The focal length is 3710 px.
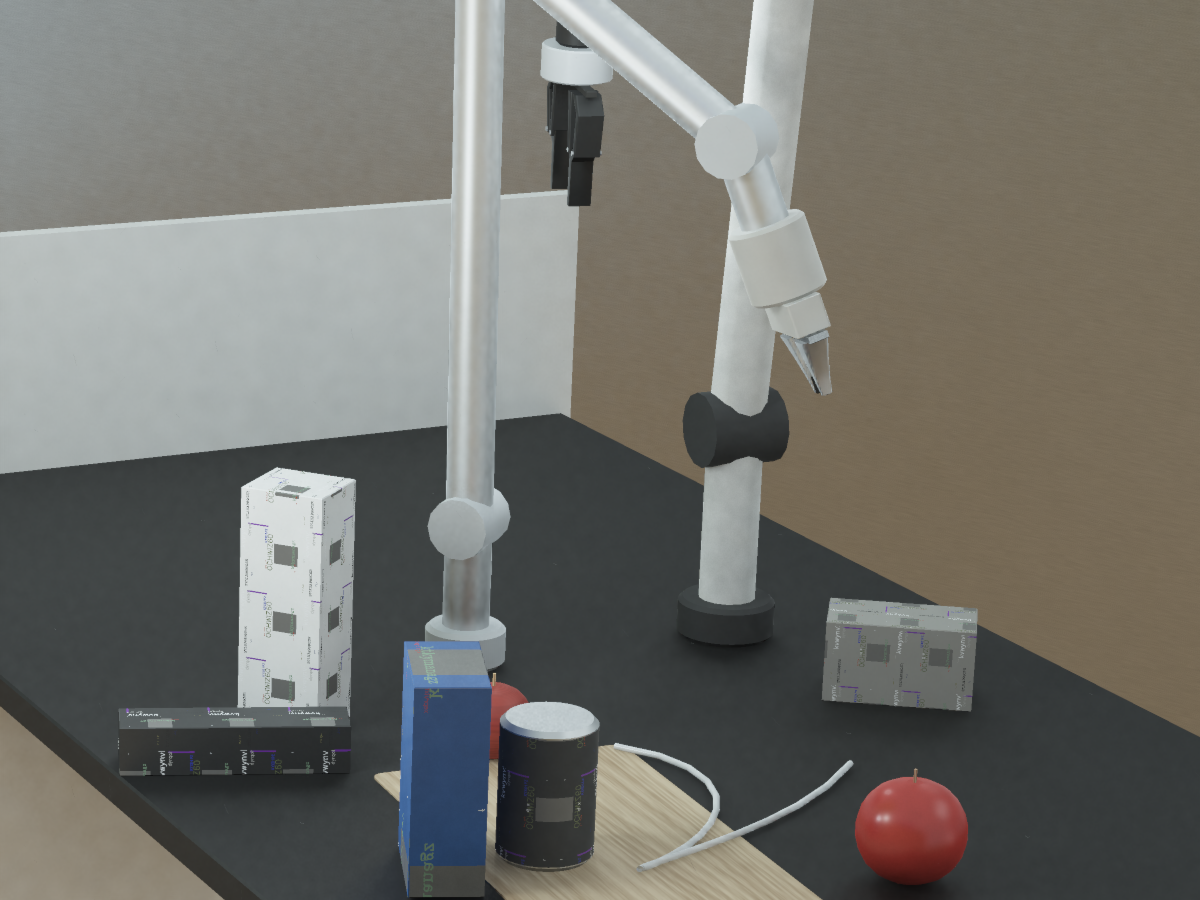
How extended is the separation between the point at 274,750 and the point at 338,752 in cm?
5.0

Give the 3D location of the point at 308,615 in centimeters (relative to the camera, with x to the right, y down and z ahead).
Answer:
(-23.4, 13.3, 297.3)

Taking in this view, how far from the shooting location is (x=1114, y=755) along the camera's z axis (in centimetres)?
304.6

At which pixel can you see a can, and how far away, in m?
[547, 786], 2.726 m

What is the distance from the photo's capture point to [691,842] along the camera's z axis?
9.204 ft

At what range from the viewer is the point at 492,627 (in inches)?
125.42

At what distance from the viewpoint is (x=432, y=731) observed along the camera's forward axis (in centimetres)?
265.6

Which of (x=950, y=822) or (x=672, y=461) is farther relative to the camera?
(x=672, y=461)

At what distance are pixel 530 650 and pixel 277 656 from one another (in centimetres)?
31.8

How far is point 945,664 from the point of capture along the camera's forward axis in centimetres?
312.4

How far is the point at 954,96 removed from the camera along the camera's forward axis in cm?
538.5

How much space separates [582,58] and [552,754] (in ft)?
3.080

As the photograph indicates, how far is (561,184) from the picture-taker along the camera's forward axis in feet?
11.653

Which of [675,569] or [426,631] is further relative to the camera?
[675,569]

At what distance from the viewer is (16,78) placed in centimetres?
650.1

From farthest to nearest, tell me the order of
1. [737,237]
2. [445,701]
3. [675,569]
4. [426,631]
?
[675,569] → [426,631] → [737,237] → [445,701]

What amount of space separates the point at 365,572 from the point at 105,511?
30.6 centimetres

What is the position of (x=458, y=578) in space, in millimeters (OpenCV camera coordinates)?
(-121, 110, 3162)
